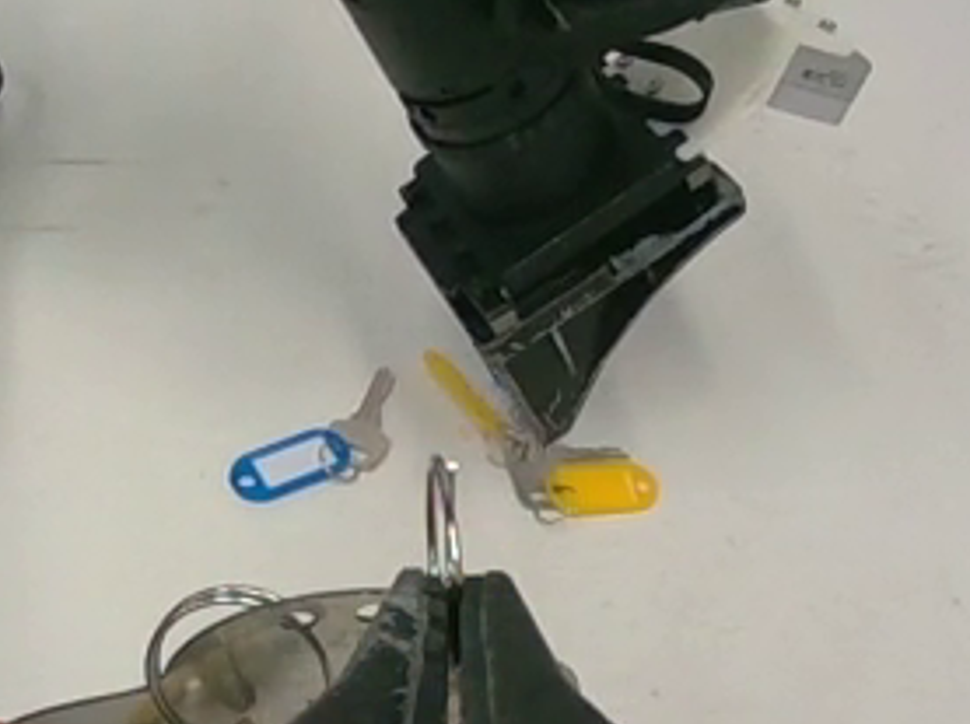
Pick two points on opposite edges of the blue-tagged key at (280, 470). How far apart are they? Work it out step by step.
Actual span ≈ 4.8 cm
Opposite edges: (231, 487), (347, 449)
Span in pixels = √((347 - 231)² + (487 - 449)²) = 122 px
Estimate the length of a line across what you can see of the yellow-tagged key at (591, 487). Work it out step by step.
Actual span ≈ 4.7 cm
Opposite edges: (548, 487), (660, 487)
Span in pixels = 660 - 548 = 112 px
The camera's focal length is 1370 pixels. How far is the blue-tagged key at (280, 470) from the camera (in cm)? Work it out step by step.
Distance = focal length · actual span / span in pixels = 1370 · 4.8 / 122 = 53.9 cm
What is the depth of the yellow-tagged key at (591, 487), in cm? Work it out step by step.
Distance = focal length · actual span / span in pixels = 1370 · 4.7 / 112 = 57.5 cm
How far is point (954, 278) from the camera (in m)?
0.676
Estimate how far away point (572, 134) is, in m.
0.412
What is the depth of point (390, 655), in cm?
11.5
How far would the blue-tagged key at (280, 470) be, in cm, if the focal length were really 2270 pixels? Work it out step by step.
Distance = focal length · actual span / span in pixels = 2270 · 4.8 / 122 = 89.3 cm
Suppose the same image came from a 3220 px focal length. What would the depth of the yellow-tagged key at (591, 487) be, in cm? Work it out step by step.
Distance = focal length · actual span / span in pixels = 3220 · 4.7 / 112 = 135.1 cm
